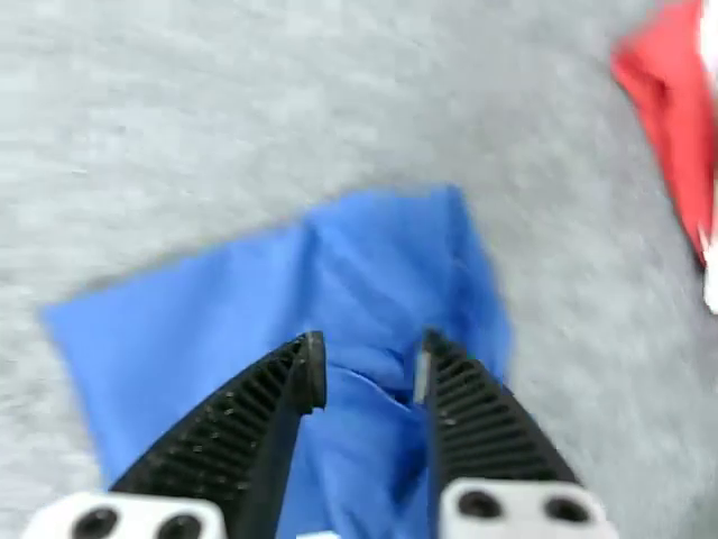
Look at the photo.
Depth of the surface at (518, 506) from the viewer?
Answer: 7.3 centimeters from the camera.
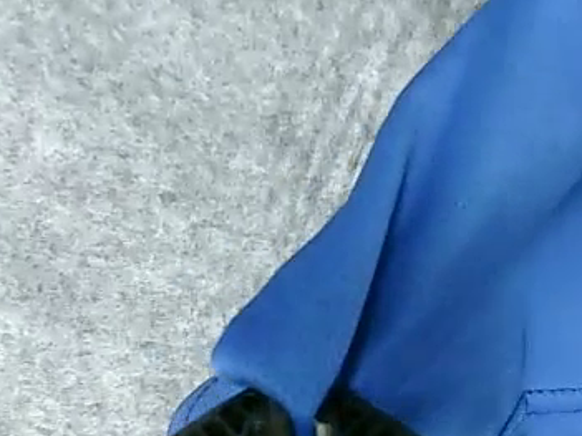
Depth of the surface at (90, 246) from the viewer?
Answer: 20.3 centimeters from the camera.
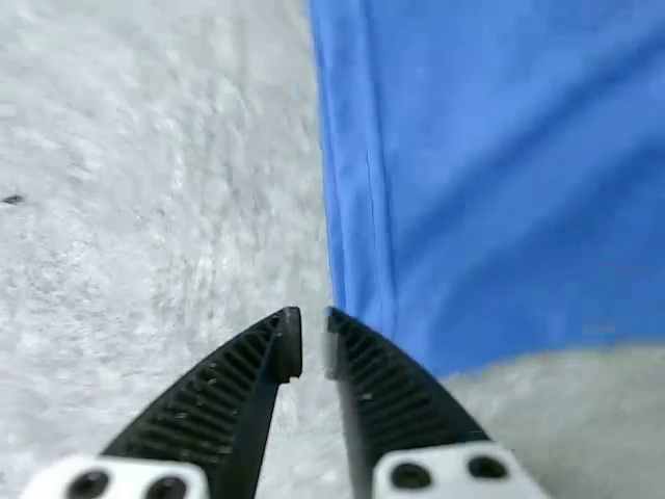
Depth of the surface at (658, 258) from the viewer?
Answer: 17.5 centimeters from the camera.
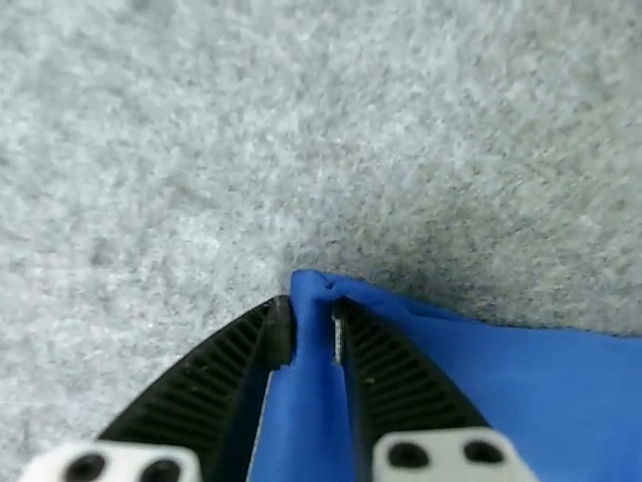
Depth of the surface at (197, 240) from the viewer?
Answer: 11.7 centimeters from the camera.
